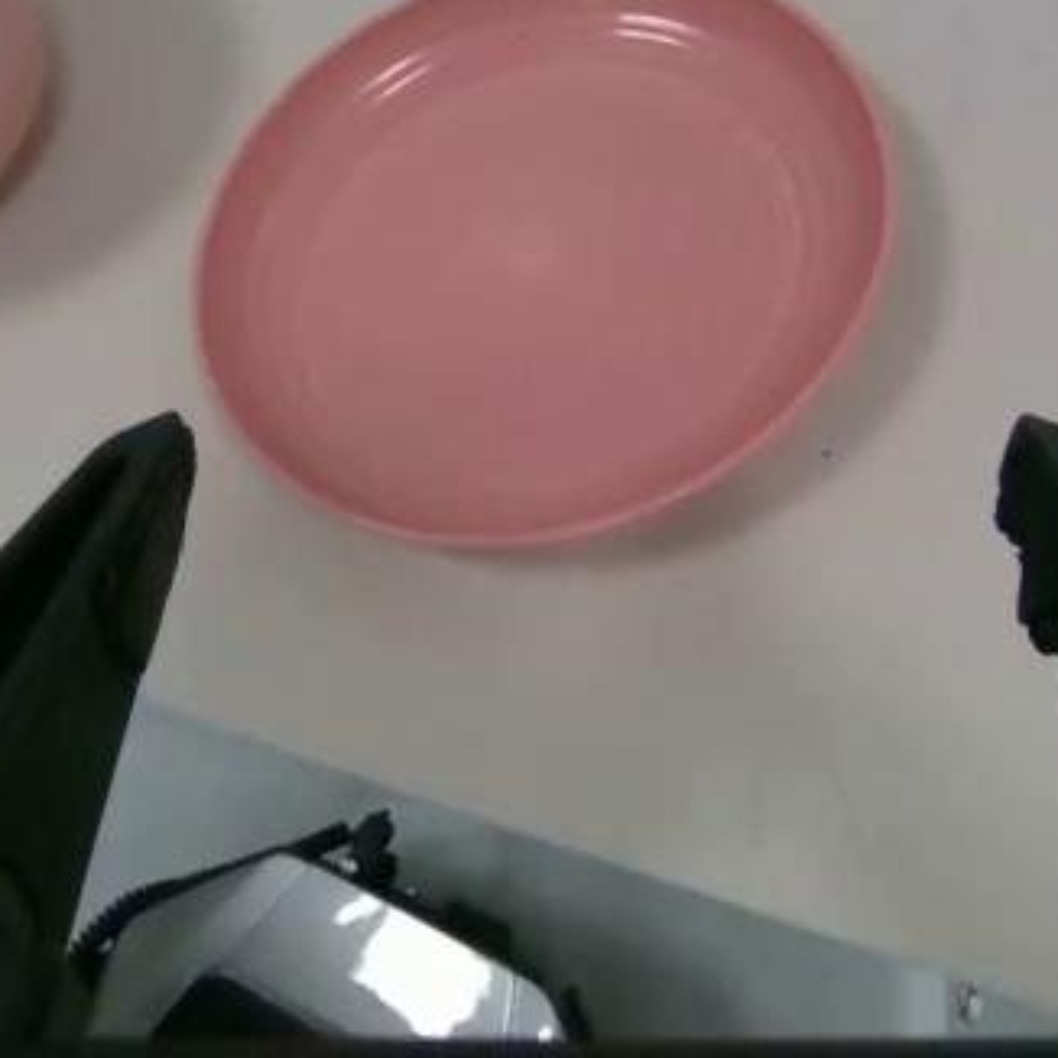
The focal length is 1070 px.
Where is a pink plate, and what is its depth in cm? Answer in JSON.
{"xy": [546, 235], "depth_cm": 26.9}
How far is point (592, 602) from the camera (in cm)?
22.3
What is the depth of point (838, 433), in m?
0.223
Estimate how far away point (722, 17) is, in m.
0.256
